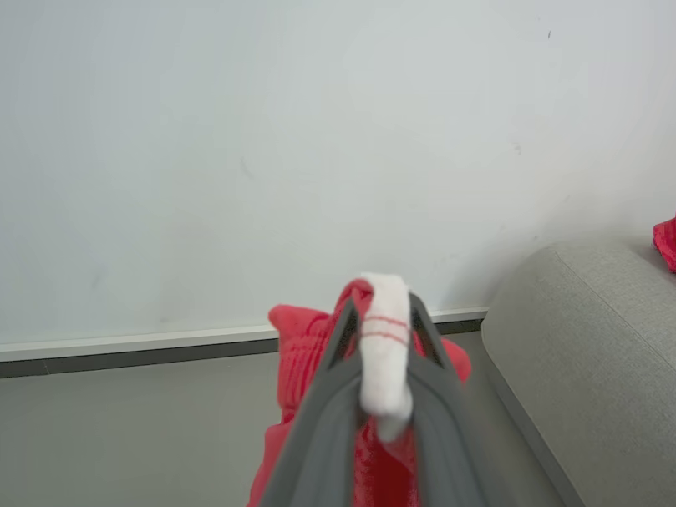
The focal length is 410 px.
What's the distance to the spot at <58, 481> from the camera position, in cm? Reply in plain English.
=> From the lens, the spot at <58, 481> is about 55.2 centimetres away.
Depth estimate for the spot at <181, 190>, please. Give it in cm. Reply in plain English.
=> The spot at <181, 190> is at a depth of 57.0 centimetres.
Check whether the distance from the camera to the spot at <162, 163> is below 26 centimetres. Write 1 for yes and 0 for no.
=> 0
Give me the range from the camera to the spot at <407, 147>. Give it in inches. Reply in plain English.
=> In this image, the depth of the spot at <407, 147> is roughly 24.1 inches.
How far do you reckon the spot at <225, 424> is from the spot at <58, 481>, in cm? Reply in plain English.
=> Taking depth into account, the spot at <225, 424> and the spot at <58, 481> are 22.3 centimetres apart.
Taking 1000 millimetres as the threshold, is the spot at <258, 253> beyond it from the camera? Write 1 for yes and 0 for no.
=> 0
